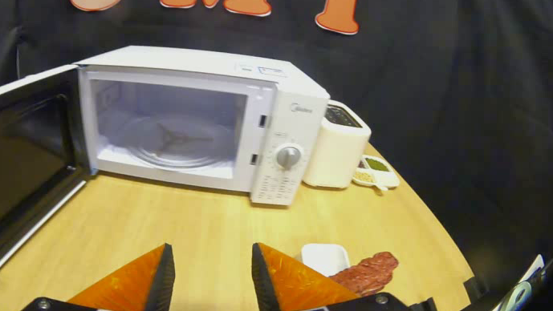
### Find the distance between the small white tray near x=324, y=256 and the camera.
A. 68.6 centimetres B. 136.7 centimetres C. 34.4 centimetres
C

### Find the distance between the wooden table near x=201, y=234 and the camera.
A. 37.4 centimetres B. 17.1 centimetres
A

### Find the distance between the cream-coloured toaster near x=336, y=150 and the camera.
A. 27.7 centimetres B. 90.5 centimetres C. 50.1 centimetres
C

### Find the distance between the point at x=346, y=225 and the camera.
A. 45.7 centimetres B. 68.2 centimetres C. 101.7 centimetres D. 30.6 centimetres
A

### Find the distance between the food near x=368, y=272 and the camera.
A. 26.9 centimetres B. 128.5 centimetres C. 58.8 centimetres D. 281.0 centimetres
A

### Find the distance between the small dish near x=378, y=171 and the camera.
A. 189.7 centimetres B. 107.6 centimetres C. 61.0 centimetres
C

